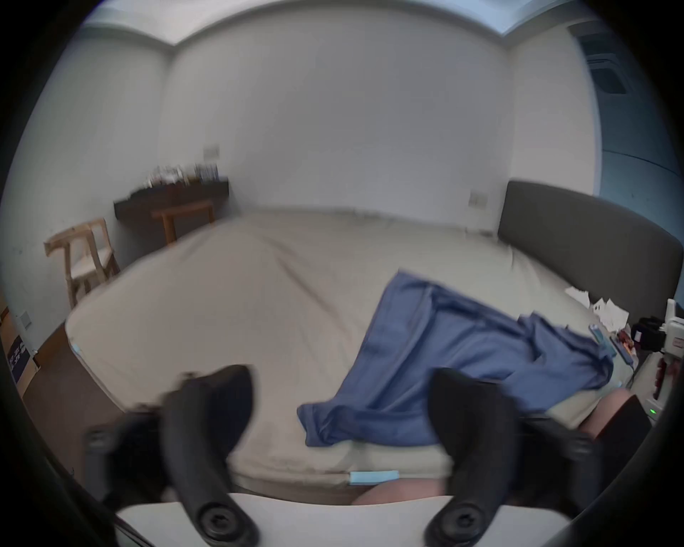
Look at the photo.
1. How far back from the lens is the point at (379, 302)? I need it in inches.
~19.3 in
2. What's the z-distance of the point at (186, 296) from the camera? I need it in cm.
~43.7 cm
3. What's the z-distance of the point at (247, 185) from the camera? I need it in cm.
~140.1 cm
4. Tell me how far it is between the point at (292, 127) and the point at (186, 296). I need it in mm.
~1376 mm
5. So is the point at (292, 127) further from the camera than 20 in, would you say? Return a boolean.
true
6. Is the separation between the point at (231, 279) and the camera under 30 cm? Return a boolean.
false
